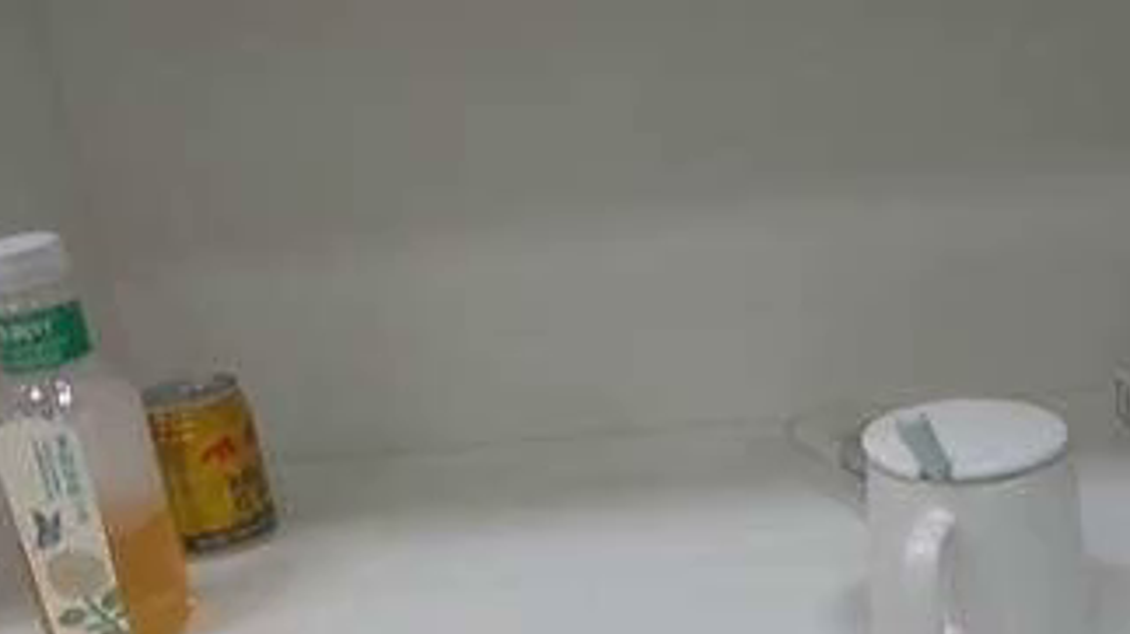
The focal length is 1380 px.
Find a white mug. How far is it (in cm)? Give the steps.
Position in the image: (974, 541)
Edges: (867, 551), (1084, 537)
Size in the image = sqrt((1084 - 867)^2 + (551 - 537)^2) = 217 px
Physical size ≈ 8.7 cm
Distance from the camera = focal length * physical size / size in the image = 1380 * 8.7 / 217 = 55.3 cm
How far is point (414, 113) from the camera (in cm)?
83.4
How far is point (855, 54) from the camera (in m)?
0.810
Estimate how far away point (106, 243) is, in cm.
86.9
